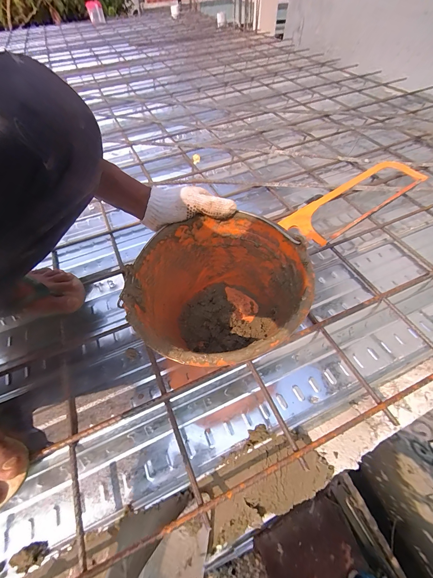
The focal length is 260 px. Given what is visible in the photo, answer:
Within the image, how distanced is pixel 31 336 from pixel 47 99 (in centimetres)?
49.4

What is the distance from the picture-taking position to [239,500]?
1.257 ft

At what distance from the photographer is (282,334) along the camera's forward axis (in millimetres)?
305

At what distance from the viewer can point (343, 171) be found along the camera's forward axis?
810 millimetres

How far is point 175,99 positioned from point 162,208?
1.116 meters

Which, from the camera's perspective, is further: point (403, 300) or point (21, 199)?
point (403, 300)

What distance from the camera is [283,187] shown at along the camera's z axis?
722 mm

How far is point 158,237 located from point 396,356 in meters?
0.495

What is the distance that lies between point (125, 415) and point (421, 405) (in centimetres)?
50.3

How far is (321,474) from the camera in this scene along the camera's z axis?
40.0 cm

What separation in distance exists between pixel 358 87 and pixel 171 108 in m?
0.851

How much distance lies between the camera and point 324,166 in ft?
2.618

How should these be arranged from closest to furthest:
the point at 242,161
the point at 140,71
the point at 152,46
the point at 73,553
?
the point at 73,553
the point at 242,161
the point at 140,71
the point at 152,46

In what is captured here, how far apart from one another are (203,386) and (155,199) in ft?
1.025

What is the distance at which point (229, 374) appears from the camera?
44.8cm

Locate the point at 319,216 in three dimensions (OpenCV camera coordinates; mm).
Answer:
(300, -210, 754)

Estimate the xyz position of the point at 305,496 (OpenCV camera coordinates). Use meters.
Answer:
(0.132, 0.306, 0.383)

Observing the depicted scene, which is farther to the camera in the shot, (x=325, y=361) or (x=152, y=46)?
(x=152, y=46)

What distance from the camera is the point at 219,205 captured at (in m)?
0.400

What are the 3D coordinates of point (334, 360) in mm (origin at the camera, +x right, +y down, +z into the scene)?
(225, 136, 496)

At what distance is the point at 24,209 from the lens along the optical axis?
0.261 m

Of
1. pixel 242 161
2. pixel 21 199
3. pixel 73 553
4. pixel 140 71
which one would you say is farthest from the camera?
pixel 140 71

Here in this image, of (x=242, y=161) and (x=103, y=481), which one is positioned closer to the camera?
(x=103, y=481)
